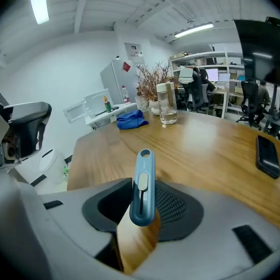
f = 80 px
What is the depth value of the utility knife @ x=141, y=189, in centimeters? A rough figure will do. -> About 10 centimeters.
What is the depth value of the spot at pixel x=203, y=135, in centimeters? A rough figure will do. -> About 22 centimeters.
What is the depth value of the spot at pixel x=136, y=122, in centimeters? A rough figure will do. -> About 39 centimeters.
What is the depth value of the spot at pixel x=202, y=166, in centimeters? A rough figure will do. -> About 14 centimeters.
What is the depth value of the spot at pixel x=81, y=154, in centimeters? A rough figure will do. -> About 31 centimeters.
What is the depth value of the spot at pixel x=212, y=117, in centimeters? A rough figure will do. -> About 29 centimeters.
